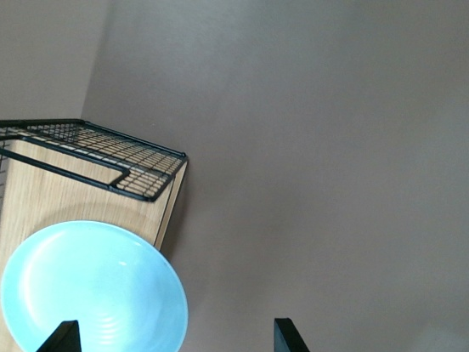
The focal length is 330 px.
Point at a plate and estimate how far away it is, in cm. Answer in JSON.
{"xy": [90, 272], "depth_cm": 32.1}
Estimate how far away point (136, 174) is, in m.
0.297
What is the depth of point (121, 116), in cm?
44.2
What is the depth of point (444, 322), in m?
0.501
